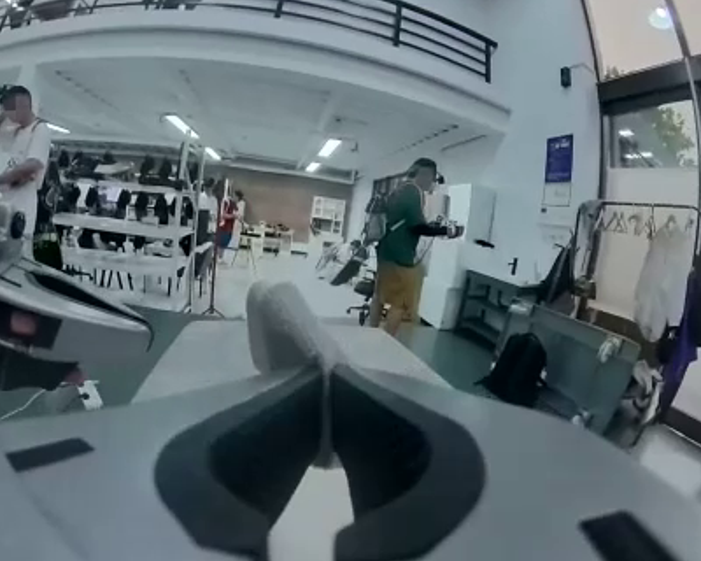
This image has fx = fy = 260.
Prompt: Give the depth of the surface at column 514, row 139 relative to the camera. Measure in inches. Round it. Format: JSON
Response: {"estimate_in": 99}

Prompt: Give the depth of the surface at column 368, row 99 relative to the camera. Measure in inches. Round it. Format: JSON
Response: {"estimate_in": 91}

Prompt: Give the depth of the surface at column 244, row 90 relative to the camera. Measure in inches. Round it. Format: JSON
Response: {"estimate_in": 108}

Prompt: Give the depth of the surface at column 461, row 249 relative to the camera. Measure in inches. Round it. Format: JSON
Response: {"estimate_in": 113}

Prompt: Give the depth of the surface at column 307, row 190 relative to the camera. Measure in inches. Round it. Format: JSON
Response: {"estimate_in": 195}

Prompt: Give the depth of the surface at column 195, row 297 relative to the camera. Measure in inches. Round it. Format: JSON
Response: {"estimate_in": 119}

